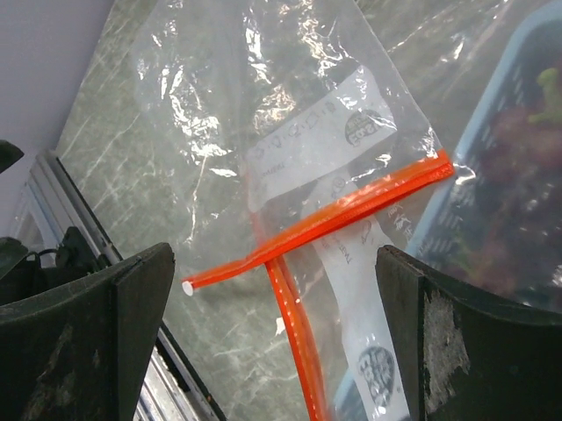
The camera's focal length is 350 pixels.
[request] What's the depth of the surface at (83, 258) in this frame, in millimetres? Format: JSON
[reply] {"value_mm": 472}
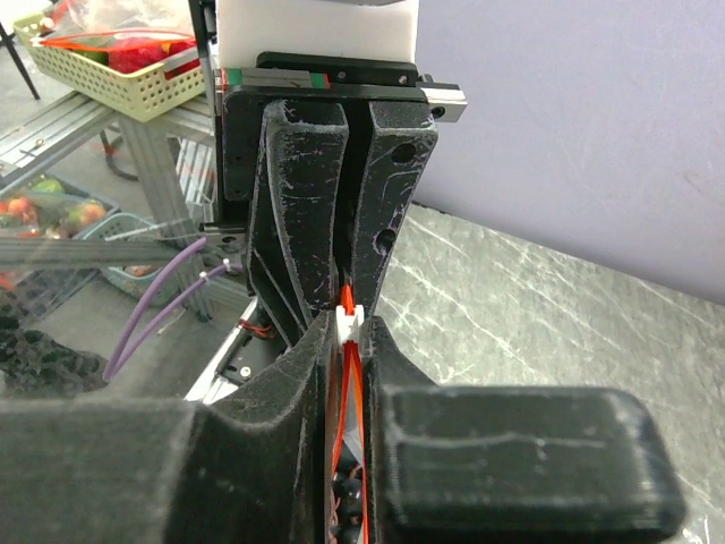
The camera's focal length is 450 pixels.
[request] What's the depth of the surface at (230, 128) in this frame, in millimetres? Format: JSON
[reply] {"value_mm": 127}
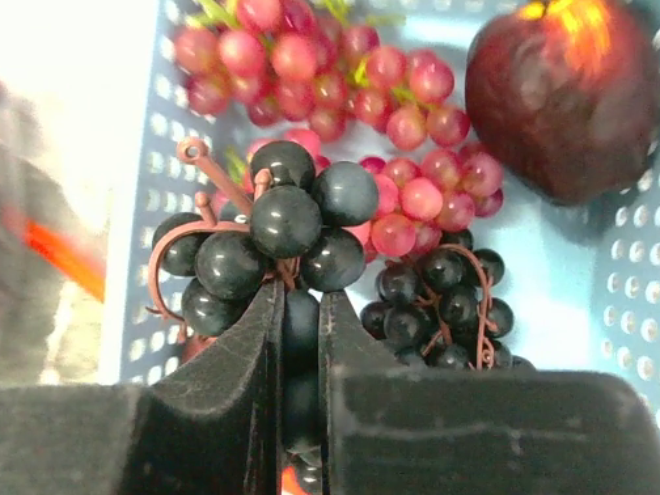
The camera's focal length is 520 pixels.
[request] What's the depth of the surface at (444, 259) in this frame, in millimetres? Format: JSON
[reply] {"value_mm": 221}
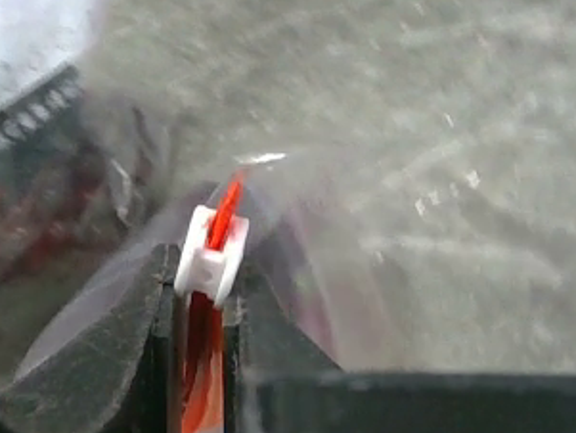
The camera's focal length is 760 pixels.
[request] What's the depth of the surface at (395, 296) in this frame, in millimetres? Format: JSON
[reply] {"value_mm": 384}
